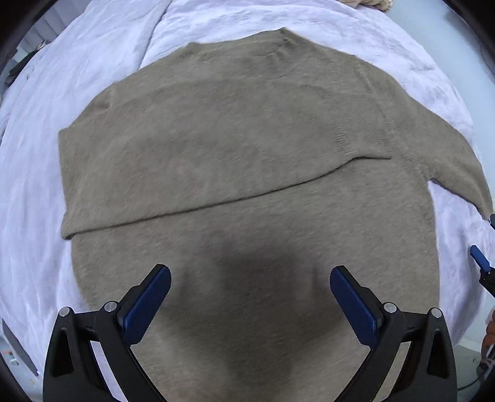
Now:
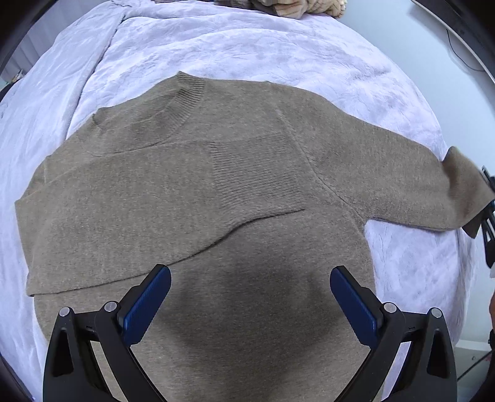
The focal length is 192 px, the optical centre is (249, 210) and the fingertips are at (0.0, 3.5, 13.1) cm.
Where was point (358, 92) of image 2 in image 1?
[414, 81]
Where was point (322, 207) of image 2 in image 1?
[402, 160]
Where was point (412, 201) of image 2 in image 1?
[456, 172]
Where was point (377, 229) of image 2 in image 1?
[434, 189]
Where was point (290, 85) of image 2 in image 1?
[370, 63]
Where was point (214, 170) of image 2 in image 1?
[330, 110]
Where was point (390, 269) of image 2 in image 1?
[443, 224]
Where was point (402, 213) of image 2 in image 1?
[451, 179]
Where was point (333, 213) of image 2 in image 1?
[409, 166]
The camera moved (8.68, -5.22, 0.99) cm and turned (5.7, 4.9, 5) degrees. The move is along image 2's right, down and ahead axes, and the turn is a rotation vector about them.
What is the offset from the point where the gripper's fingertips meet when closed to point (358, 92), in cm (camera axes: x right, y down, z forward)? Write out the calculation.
In image 1: (414, 81)
Lens distortion: too large to triangulate
Estimated depth ≈ 20.3 cm
Right of the camera ≈ 15.7 cm
Down from the camera ≈ -16.9 cm
From the fingertips = (right, down, depth) - fingertips = (15.7, -16.9, 20.3) - (0.0, 3.5, 13.1) = (15.7, -20.4, 7.2) cm
Would the fingertips close on that exact spot? no
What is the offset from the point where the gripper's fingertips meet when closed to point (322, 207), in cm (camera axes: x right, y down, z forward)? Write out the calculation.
In image 1: (402, 160)
Lens distortion: too large to triangulate
Estimated depth ≈ 16.7 cm
Right of the camera ≈ 6.8 cm
Down from the camera ≈ -0.2 cm
From the fingertips = (right, down, depth) - fingertips = (6.8, -0.2, 16.7) - (0.0, 3.5, 13.1) = (6.8, -3.7, 3.6) cm
Would the fingertips close on that exact spot? no
